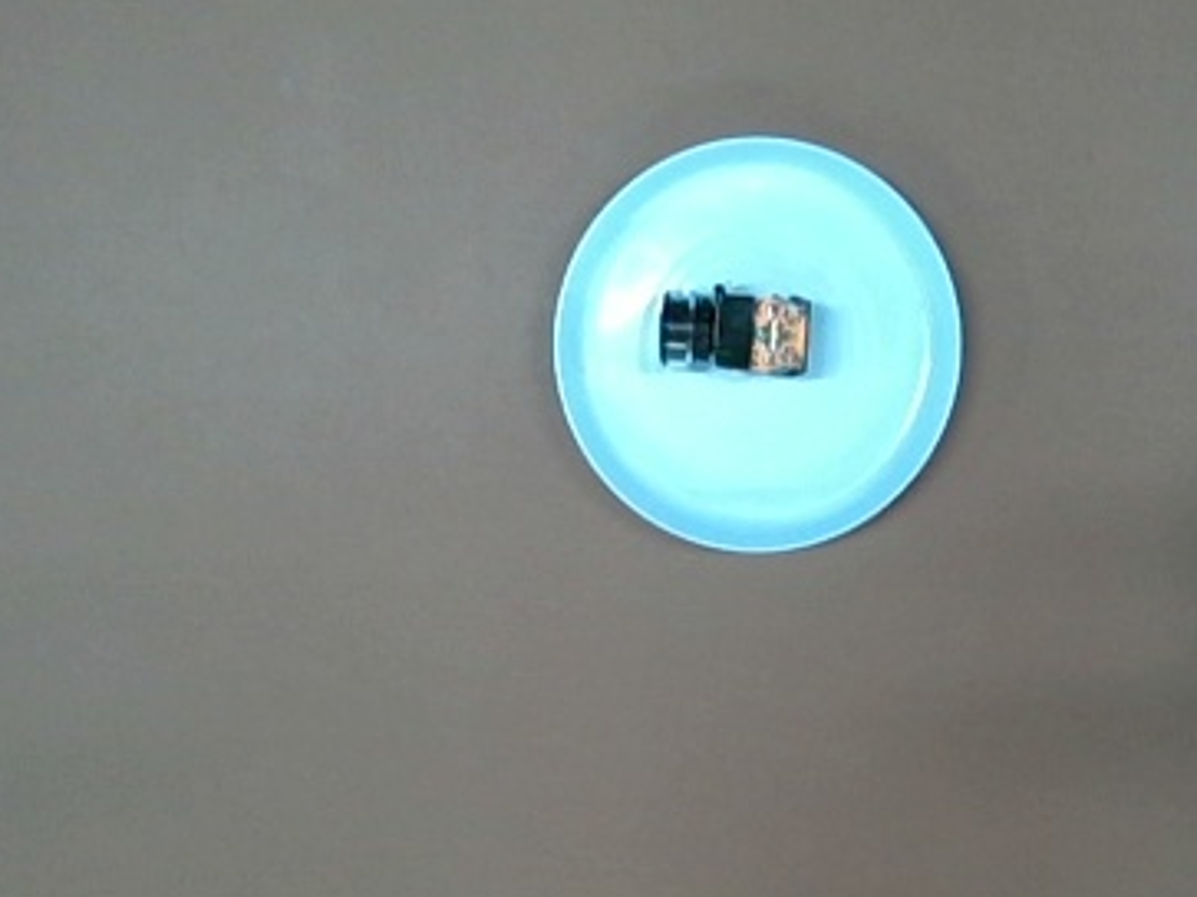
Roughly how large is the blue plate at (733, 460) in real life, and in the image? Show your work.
Real size ≈ 18.6 cm
Edges: (756, 140), (756, 552)
Size in the image = 552 − 140 = 412 px
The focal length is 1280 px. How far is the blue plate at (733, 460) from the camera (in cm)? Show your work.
Distance from the camera = focal length × real size / size in the image = 1280 × 18.6 / 412 = 57.8 cm
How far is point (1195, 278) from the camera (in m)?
0.59
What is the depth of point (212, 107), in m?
0.59
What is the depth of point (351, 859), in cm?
65.0
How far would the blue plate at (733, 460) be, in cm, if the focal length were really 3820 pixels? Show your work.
Distance from the camera = focal length × real size / size in the image = 3820 × 18.6 / 412 = 172.5 cm
